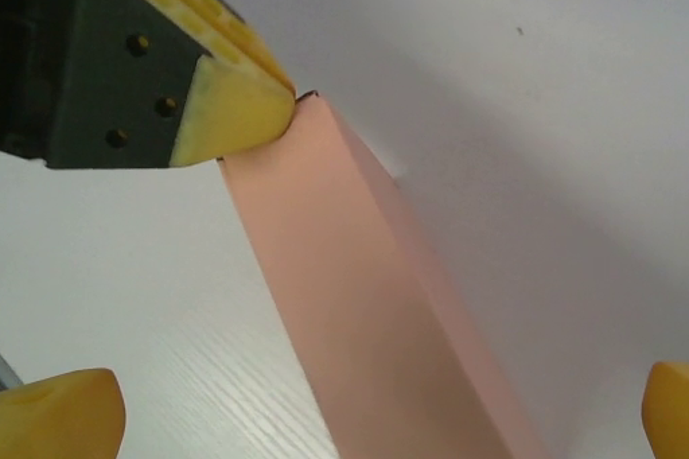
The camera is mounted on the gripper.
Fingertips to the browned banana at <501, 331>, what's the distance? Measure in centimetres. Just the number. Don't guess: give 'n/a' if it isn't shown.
n/a

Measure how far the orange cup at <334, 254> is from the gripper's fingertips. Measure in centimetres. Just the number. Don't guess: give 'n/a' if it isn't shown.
n/a

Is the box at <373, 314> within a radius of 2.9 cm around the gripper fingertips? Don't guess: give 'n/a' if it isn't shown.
No.

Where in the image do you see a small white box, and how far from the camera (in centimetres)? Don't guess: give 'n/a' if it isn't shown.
n/a

